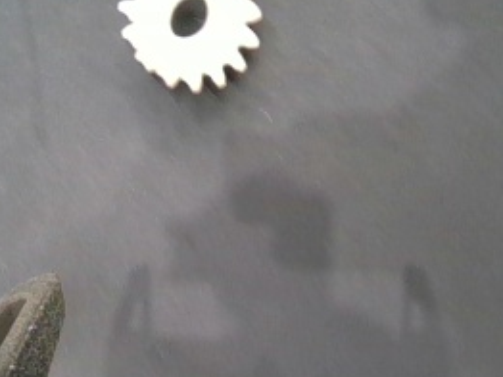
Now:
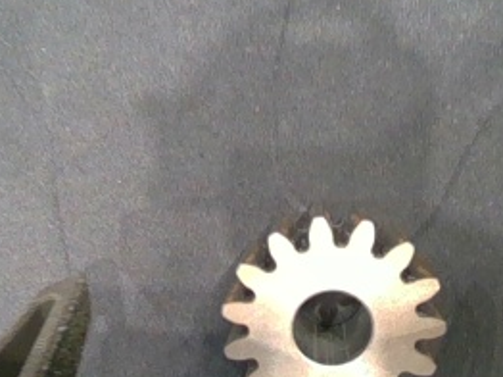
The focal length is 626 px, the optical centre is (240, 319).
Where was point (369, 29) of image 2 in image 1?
out of view
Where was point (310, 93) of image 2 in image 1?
out of view
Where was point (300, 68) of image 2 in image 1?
out of view
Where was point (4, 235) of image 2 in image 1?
out of view
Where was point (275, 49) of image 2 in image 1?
out of view
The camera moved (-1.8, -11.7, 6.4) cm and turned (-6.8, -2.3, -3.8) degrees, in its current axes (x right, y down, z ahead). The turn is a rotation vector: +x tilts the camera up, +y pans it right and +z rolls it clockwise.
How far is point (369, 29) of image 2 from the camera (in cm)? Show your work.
Match in image 1: out of view, so can't triangulate
Estimated depth ≈ 12.3 cm
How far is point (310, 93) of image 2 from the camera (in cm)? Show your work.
Match in image 1: out of view, so can't triangulate
Estimated depth ≈ 12.8 cm
